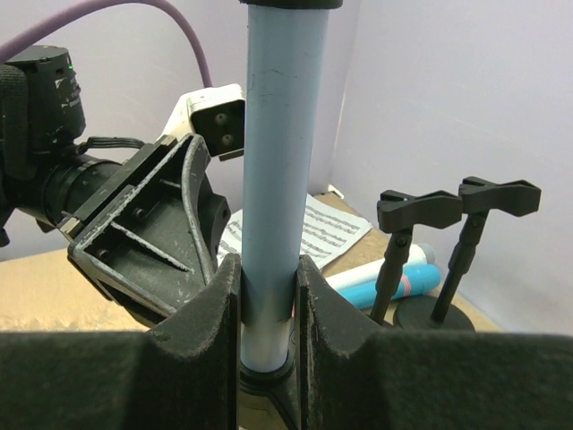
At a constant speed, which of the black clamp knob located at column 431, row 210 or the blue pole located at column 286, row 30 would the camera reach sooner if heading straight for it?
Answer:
The blue pole.
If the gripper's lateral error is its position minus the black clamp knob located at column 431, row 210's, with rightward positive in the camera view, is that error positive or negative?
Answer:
Negative.
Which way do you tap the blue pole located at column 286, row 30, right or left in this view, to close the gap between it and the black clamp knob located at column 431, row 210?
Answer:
Right.
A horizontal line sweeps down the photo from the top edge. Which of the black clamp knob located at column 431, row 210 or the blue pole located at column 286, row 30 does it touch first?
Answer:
The blue pole.
